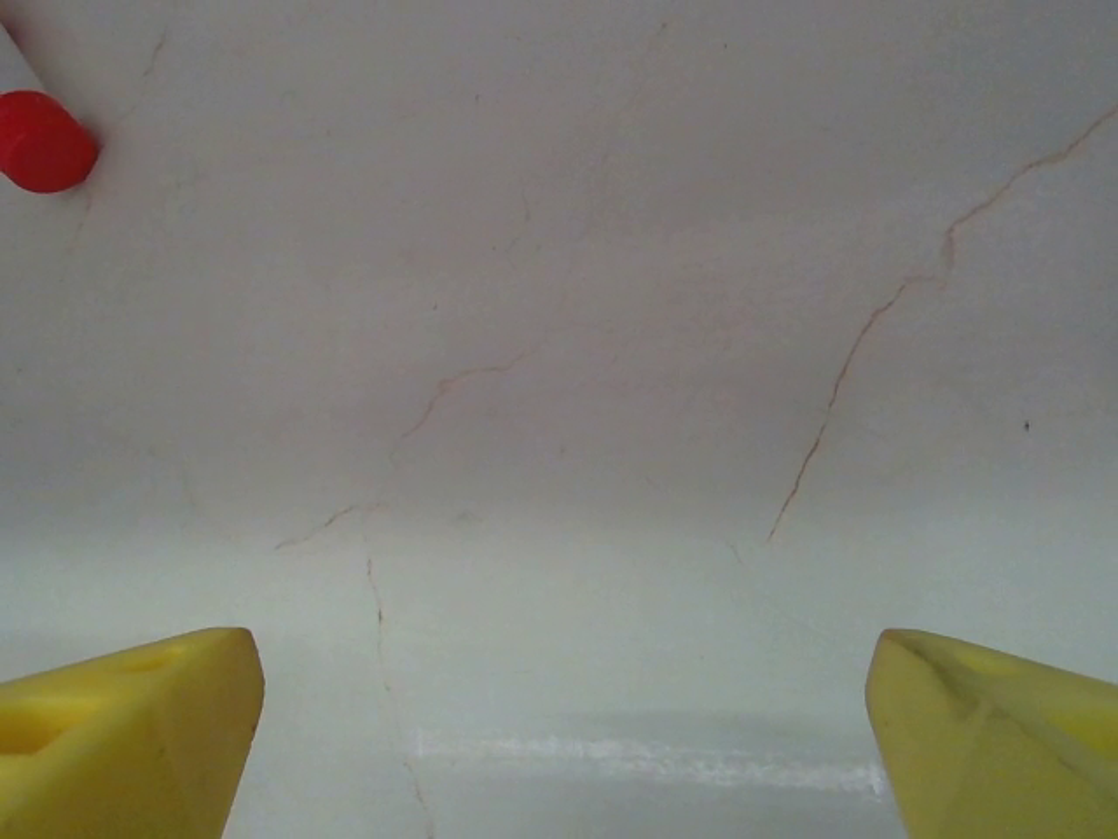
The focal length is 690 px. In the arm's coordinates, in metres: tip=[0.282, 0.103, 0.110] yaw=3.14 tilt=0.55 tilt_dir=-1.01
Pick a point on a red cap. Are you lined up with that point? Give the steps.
Red cap: pixel (48, 152)
Where the gripper would land: (675, 543)
Error right in the image ≈ -0.213 m
Error up in the image ≈ 0.125 m
Image right, in the arm's axes = (cos(yaw), sin(yaw)) = (cos(3.14), sin(3.14)) = (-1.000, 0.002)
Image up, in the arm's axes = (-sin(yaw), cos(yaw)) = (-0.002, -1.000)
Move = error right × image right + error up × image up = -0.213 × (-1.000, 0.002) + 0.125 × (-0.002, -1.000) = (0.213, -0.125) m
Target = tip + move = (0.282, 0.103) + (0.213, -0.125) = (0.495, -0.022) m
Distance to move = √(0.213² + (-0.125)²) = 0.247 m
Lined up (within 0.02 m)? 0.247 ≥ 0.02, so no
